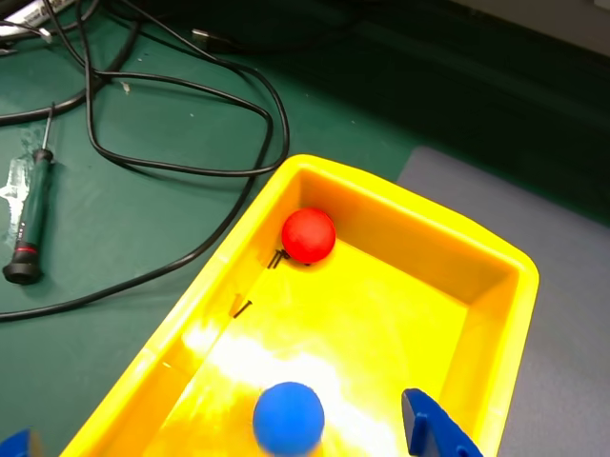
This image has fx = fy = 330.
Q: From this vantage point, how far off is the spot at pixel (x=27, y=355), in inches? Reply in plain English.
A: The estimated depth of the spot at pixel (x=27, y=355) from the camera is 7.3 in.
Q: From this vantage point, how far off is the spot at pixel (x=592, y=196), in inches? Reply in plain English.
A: The estimated depth of the spot at pixel (x=592, y=196) from the camera is 9.9 in.
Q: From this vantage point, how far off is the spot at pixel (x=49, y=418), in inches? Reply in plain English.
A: The estimated depth of the spot at pixel (x=49, y=418) from the camera is 6.7 in.
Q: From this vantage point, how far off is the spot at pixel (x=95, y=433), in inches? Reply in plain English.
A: The estimated depth of the spot at pixel (x=95, y=433) from the camera is 4.9 in.
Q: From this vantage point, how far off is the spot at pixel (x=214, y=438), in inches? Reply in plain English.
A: The estimated depth of the spot at pixel (x=214, y=438) from the camera is 6.7 in.
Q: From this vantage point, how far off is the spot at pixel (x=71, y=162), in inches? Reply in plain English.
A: The estimated depth of the spot at pixel (x=71, y=162) from the camera is 9.8 in.
